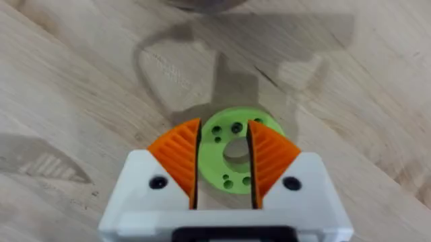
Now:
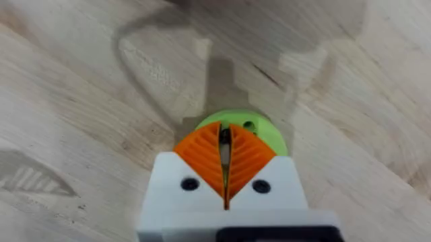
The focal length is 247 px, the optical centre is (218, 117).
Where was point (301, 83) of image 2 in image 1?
[297, 85]
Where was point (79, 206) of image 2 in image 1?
[92, 193]
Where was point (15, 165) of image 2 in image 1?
[38, 152]
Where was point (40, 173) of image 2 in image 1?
[59, 160]
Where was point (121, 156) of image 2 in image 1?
[134, 147]
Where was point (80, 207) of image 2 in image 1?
[93, 194]
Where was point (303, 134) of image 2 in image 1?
[299, 131]
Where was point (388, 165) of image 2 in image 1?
[376, 162]
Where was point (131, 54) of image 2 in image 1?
[148, 55]
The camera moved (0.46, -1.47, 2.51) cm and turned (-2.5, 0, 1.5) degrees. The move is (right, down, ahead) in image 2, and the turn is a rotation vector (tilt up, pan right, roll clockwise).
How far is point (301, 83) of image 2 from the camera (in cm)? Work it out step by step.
In image 1: (297, 85)
Lens distortion: small
With the camera's turn undone = (297, 85) rotated by (2.5, 0, -1.5) degrees = (297, 72)
Disparity in y = 72 − 83 = -11 px
Pixels from centre = 72 − 117 = -45 px
Depth = (focal length × move down − pixels from centre × move ahead) ÷ disparity = (247 × (-1.47) − (-45) × 2.51) ÷ (-11) = (-363.09 − (-112.95)) ÷ (-11) = -250.14 ÷ (-11) = 22.7 cm
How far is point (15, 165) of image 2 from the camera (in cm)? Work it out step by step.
In image 1: (38, 152)
Lens distortion: small
With the camera's turn undone = (38, 152) rotated by (2.5, 0, -1.5) degrees = (40, 146)
Disparity in x = 40 − 15 = 25 px
Pixels from centre = 40 − 218 = -178 px
Depth = (focal length × move right − pixels from centre × move ahead) ÷ disparity = (247 × 0.46 − (-178) × 2.51) ÷ 25 = (113.62 − (-446.78)) ÷ 25 = 560.4 ÷ 25 = 22.4 cm
